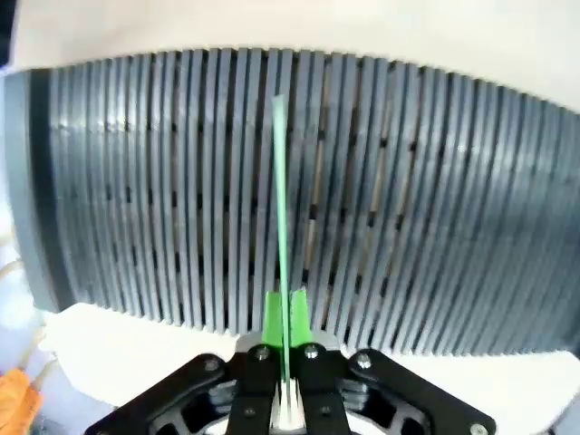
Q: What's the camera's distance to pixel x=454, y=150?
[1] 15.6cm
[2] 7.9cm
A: [1]
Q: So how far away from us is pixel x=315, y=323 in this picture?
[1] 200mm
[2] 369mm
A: [1]
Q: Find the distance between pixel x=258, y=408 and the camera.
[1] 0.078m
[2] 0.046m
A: [1]
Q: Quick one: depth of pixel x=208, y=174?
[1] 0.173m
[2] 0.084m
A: [1]
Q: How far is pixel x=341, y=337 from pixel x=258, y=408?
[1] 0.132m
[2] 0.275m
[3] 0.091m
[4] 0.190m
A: [1]
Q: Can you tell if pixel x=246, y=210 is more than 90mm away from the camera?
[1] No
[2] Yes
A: [2]
